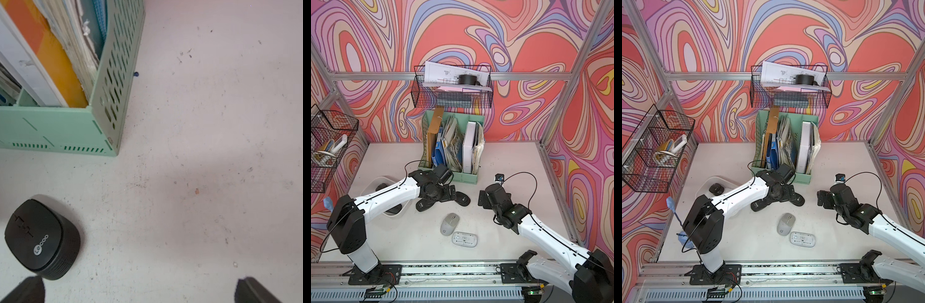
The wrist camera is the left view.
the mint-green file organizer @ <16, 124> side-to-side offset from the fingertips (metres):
0.15 to the left
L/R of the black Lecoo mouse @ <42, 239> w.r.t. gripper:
left
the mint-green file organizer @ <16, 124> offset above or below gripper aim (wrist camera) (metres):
0.03 up
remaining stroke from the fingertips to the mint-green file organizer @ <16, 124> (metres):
0.17
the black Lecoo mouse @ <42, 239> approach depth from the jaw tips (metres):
0.10
